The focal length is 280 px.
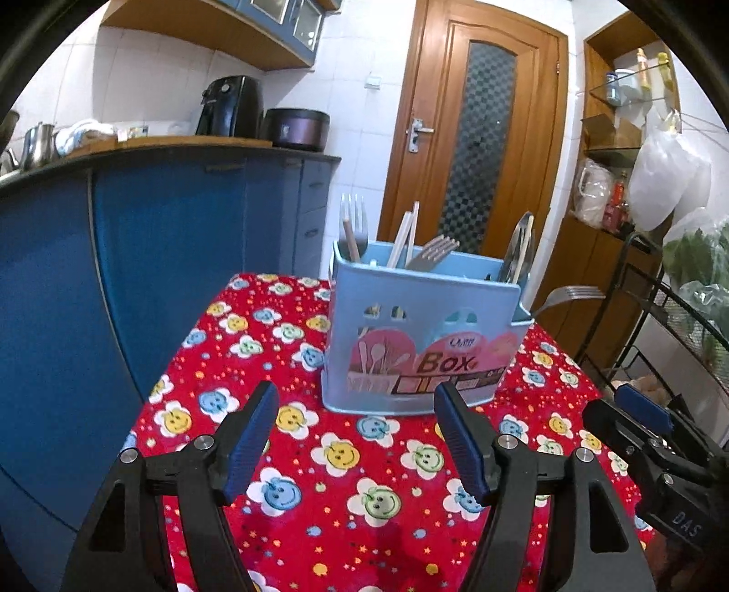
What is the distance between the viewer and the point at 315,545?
0.446 ft

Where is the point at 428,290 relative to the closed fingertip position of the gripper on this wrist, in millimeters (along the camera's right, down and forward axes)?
(48, -49, 59)

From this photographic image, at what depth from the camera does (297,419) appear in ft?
0.76

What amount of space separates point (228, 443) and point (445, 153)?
4.778 ft

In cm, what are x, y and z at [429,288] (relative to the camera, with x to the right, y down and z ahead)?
(4.9, -1.5, 18.9)

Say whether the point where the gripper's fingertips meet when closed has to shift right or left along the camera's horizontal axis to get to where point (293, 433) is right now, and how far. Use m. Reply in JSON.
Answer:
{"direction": "left", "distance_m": 0.055}

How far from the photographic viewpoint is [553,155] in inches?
40.29

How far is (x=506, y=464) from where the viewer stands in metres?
0.07

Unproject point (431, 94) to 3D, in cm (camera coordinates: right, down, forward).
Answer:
(35.7, -106.9, 104.6)

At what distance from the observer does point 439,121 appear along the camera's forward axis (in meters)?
1.11

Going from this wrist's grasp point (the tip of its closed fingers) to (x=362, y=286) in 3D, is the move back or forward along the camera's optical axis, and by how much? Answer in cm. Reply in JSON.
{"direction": "forward", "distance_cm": 5.5}

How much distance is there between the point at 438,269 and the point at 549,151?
4.673 ft

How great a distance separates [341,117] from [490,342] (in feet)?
4.77

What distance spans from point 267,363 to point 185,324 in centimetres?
46.7

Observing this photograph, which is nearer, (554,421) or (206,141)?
(554,421)

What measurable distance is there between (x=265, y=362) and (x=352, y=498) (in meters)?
0.17

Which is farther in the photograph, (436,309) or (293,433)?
(293,433)

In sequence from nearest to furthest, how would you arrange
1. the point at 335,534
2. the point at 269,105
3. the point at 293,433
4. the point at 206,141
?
the point at 335,534 → the point at 293,433 → the point at 206,141 → the point at 269,105

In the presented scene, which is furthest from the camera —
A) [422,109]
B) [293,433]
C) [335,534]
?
[422,109]

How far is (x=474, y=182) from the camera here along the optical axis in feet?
4.01

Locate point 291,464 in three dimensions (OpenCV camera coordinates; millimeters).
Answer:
(-52, 120, 191)

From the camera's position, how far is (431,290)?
0.19 meters

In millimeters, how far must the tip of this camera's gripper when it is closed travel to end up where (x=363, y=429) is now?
124

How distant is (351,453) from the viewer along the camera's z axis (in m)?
0.21

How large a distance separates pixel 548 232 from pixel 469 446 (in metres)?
1.57

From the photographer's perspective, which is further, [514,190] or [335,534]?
[514,190]

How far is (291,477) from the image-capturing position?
0.18m
